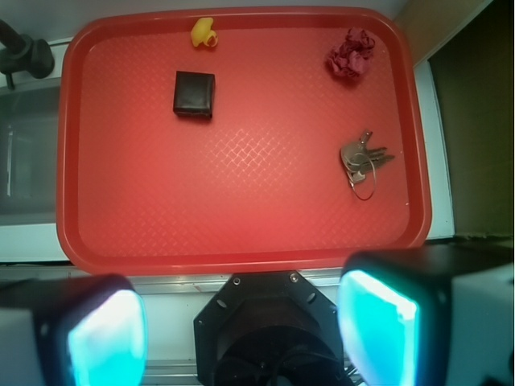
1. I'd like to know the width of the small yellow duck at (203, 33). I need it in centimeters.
2.7 cm or so.
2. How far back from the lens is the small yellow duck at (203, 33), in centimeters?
Close to 29.6 cm.
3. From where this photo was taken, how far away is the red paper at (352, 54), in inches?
I'd say 10.8 in.
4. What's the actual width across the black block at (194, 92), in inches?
I'd say 1.6 in.
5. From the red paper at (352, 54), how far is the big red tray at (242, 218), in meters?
Around 0.212 m, point to point.
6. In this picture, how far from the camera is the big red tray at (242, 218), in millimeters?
295 mm from the camera.
